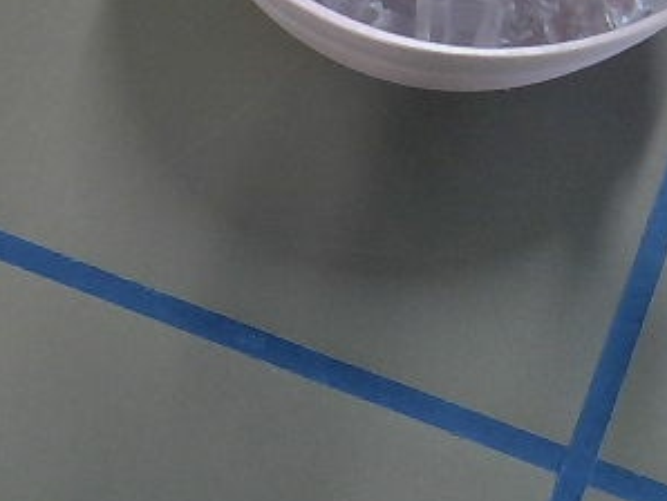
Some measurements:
distance camera the spot at pixel (639, 204)
Report lengths in cm.
Answer:
About 37.4 centimetres.
Estimate the camera's range to the spot at pixel (471, 65). Report lengths in cm.
Answer:
About 29.4 centimetres.
Need depth of the spot at pixel (287, 139) from the camera. Report lengths in cm.
Answer:
About 37.5 centimetres.
Looking at this photo, what's the depth of the spot at pixel (513, 256)? Report lengths in cm.
Answer:
About 36.8 centimetres.
